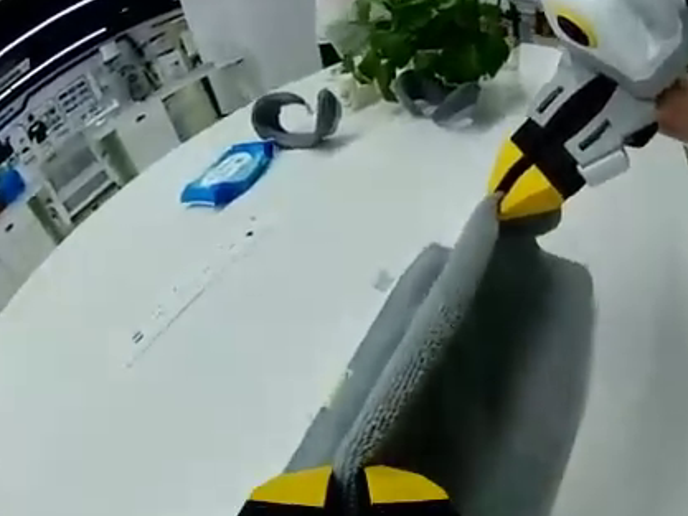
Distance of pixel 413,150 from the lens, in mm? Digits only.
537
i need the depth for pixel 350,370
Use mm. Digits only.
275
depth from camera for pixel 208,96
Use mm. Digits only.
3420
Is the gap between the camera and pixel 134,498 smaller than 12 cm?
No.
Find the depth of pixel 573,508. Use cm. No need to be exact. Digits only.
15
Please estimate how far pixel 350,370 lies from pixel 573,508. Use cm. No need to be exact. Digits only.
21
